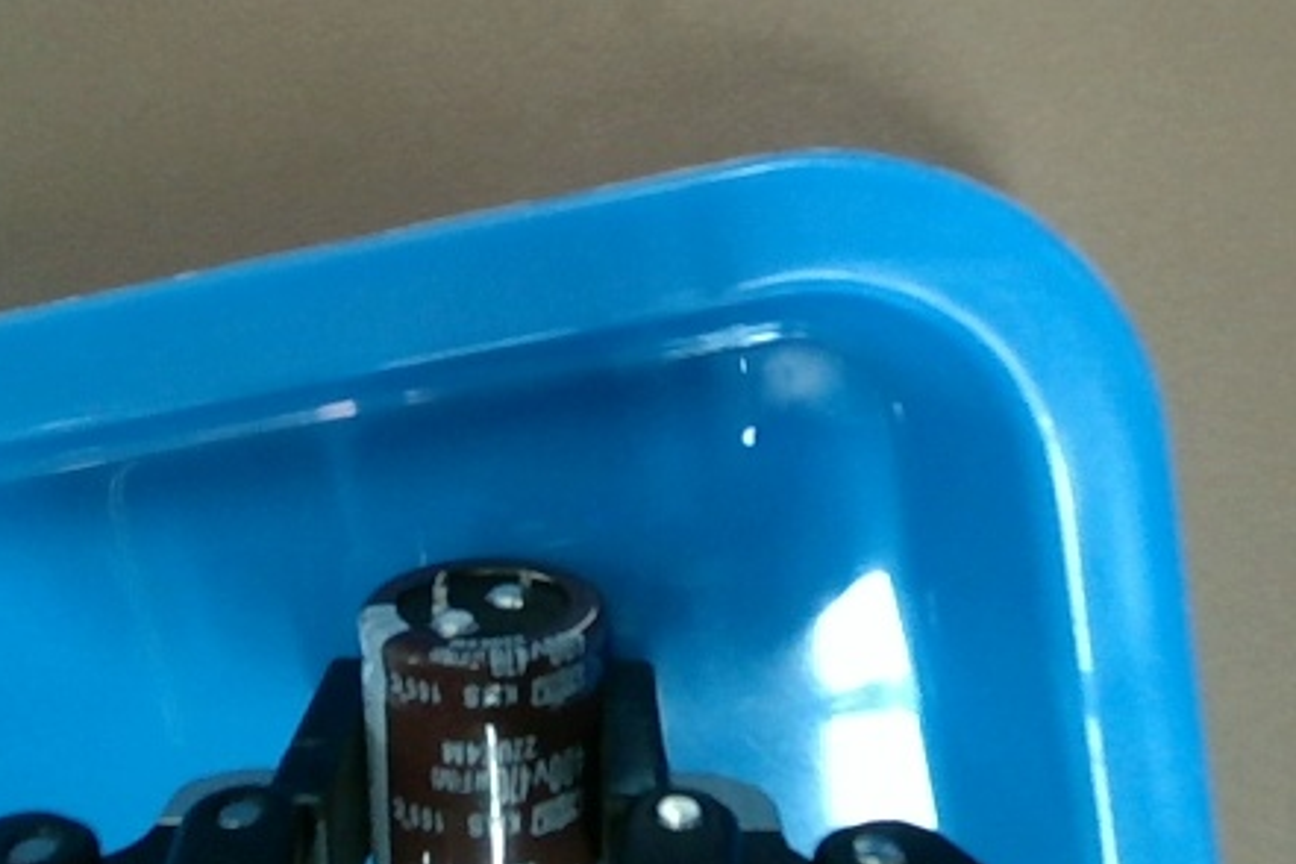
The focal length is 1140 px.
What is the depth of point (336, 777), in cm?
13.0
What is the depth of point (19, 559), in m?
0.16
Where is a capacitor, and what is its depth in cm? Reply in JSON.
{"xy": [486, 648], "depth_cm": 12.7}
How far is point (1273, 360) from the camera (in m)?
0.15
